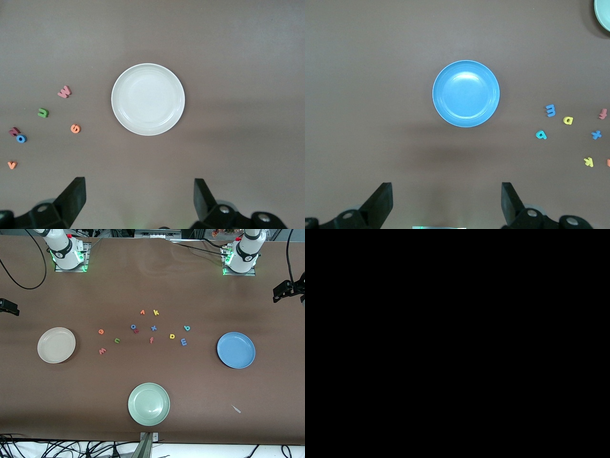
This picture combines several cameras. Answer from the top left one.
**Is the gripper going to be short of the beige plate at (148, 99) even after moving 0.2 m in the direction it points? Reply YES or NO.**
YES

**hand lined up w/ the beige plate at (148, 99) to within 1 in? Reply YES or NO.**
NO

